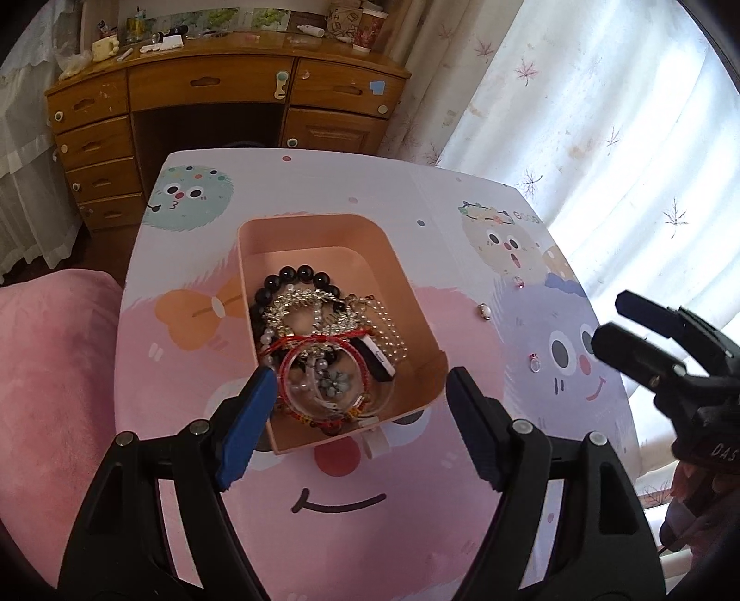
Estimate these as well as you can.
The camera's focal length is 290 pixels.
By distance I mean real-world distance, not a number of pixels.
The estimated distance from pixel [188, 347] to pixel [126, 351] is 2 inches.
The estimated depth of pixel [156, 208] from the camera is 10 inches.
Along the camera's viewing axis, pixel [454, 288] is 12 inches out.
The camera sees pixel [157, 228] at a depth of 9 inches.
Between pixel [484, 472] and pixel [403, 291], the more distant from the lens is pixel [403, 291].
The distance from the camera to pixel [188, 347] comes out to 7 inches.
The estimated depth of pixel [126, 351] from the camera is 7 inches.
